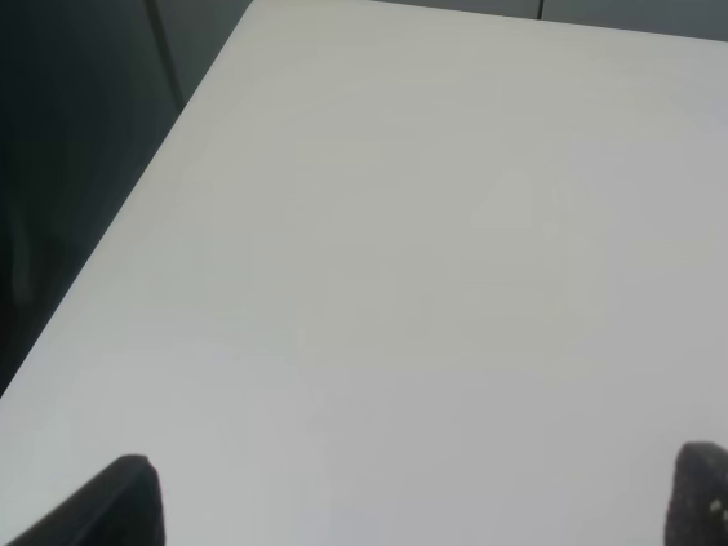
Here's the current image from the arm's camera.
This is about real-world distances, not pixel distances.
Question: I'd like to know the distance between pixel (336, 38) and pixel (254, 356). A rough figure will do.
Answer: about 304 millimetres

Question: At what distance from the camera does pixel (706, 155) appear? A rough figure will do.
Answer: about 522 millimetres

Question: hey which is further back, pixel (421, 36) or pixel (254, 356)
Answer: pixel (421, 36)

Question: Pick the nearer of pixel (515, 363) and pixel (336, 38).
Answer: pixel (515, 363)

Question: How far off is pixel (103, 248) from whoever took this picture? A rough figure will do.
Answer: about 474 millimetres

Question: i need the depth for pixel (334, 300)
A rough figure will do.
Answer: about 446 millimetres

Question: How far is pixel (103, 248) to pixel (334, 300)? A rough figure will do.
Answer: about 145 millimetres

